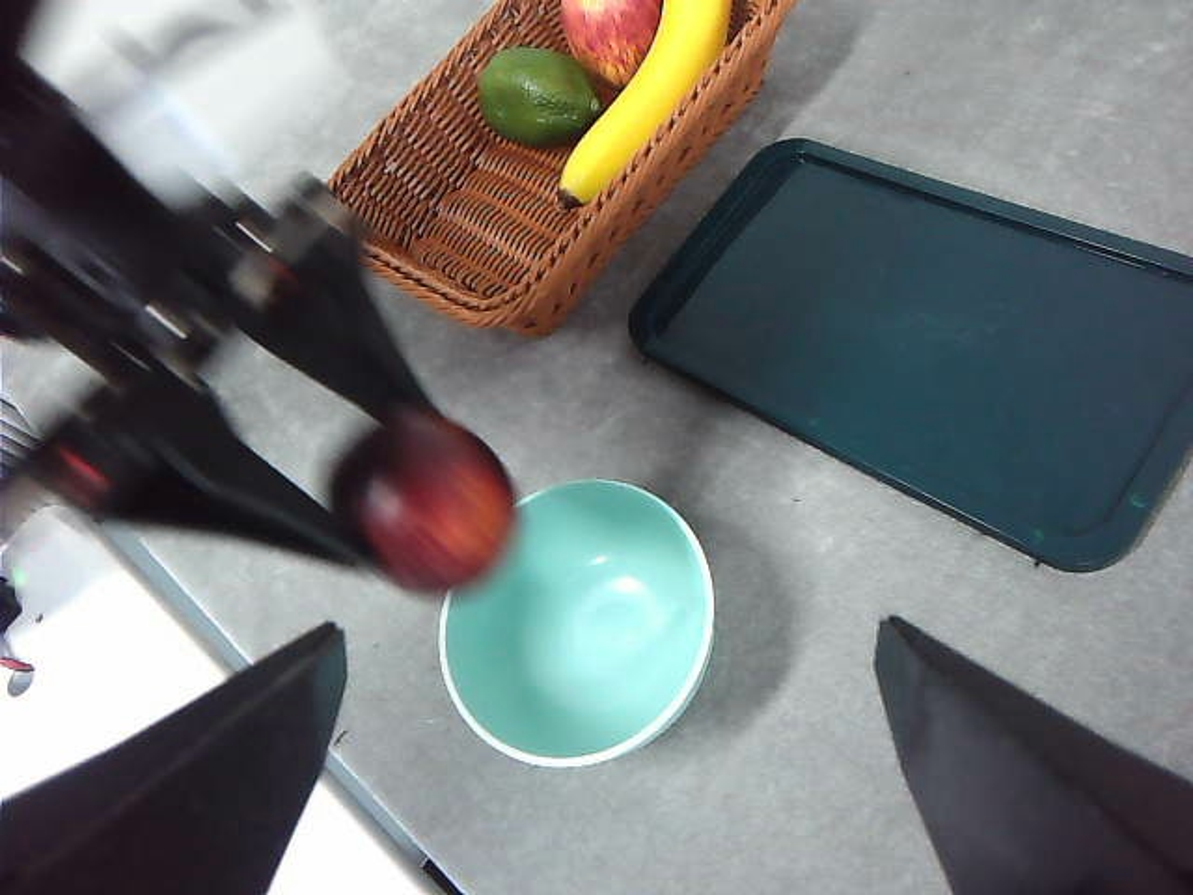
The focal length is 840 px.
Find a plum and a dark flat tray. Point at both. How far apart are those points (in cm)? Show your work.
Plum: pixel (424, 502), depth ≈ 22.9 cm
Dark flat tray: pixel (932, 345), depth ≈ 40.8 cm
Gap across the image ≈ 21.6 cm
Depth gap = 40.8 - 22.9 = 17.9 cm
Total distance = √(gap across the image² + depth gap²) = √(21.6² + 17.9²) = 28.1 cm
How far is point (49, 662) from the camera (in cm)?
49.2
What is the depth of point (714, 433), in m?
0.428
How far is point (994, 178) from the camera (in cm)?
44.5
